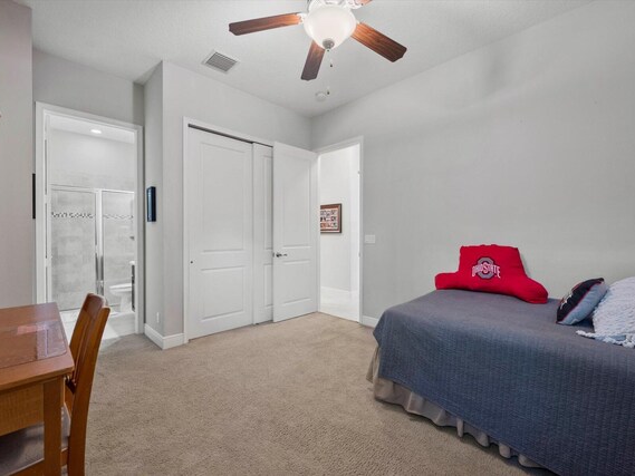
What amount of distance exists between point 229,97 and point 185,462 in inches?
136

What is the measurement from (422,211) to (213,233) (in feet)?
7.58

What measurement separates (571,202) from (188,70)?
3721 mm

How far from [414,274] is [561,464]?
6.67 ft

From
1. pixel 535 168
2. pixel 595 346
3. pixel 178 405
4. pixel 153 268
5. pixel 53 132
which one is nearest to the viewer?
pixel 595 346

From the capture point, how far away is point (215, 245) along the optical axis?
337 cm

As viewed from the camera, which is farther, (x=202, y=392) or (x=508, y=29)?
(x=508, y=29)

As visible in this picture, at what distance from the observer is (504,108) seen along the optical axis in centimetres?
275

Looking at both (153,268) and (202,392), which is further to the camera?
(153,268)

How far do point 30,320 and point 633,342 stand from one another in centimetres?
276

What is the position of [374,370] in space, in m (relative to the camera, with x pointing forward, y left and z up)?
(2.17, -0.40, -0.95)

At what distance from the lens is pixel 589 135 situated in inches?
93.5

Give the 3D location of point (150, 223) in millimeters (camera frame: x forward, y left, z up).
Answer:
(3198, 1837, 160)

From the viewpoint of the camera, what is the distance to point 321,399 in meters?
2.09

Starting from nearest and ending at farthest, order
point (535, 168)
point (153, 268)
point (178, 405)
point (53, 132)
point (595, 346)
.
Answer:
point (595, 346) → point (178, 405) → point (535, 168) → point (153, 268) → point (53, 132)

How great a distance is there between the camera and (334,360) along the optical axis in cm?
272

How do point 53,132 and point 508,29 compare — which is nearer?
point 508,29

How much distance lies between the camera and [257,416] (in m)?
1.88

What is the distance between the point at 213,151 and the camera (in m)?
3.34

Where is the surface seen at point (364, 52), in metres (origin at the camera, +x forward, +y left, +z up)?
(2.88, -0.44, 1.76)

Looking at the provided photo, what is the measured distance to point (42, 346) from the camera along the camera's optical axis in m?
1.02

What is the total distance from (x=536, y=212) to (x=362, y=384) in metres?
2.01

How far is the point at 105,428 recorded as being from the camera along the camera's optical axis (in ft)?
5.65
